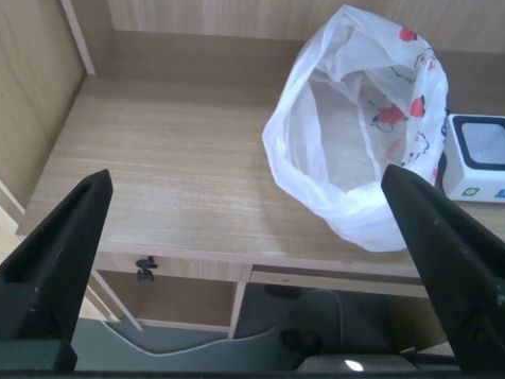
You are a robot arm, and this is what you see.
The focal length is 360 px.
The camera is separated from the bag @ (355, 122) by 571 mm.
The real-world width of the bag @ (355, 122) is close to 212 mm.
